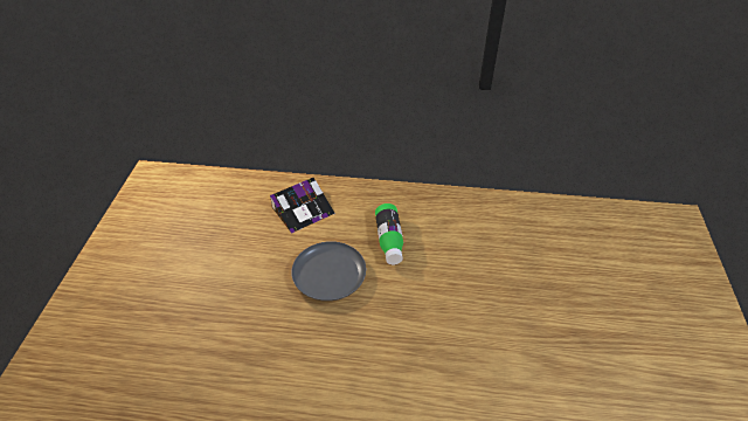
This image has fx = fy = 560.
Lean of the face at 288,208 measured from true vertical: 67 degrees
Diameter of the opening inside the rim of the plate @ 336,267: 131 millimetres
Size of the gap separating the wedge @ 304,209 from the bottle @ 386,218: 84 millimetres
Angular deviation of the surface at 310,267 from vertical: 89 degrees
